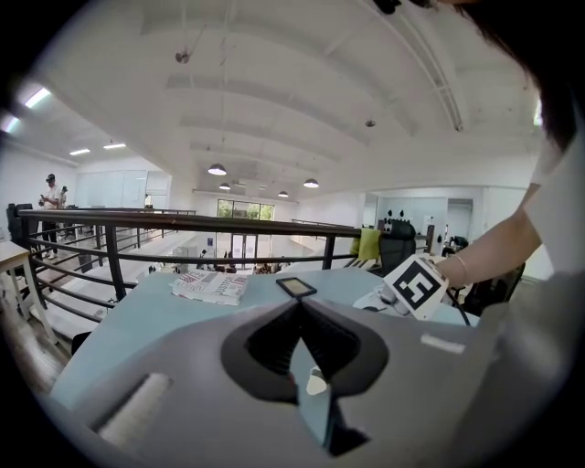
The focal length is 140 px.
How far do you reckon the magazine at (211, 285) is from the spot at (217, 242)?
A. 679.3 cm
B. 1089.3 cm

A.

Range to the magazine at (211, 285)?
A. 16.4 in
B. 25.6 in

A.

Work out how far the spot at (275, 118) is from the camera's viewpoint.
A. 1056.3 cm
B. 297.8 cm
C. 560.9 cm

B.

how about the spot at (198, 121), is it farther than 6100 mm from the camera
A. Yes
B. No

B.

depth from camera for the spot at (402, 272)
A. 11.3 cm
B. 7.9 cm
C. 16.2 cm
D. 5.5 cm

C.

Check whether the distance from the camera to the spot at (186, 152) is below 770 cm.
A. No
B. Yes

B.

